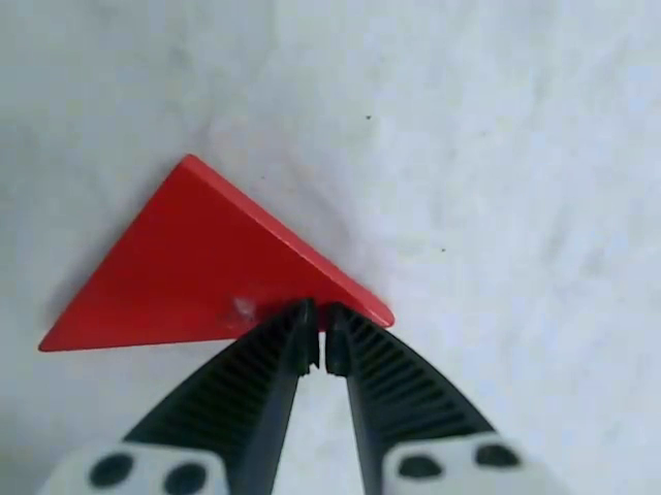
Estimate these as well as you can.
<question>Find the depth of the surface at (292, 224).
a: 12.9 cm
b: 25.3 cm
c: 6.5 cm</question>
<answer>a: 12.9 cm</answer>
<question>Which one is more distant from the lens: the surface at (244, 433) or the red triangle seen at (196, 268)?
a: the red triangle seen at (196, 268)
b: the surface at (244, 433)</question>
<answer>a: the red triangle seen at (196, 268)</answer>
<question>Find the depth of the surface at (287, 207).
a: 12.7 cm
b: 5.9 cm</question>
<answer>a: 12.7 cm</answer>
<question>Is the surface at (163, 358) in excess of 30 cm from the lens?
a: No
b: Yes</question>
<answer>a: No</answer>
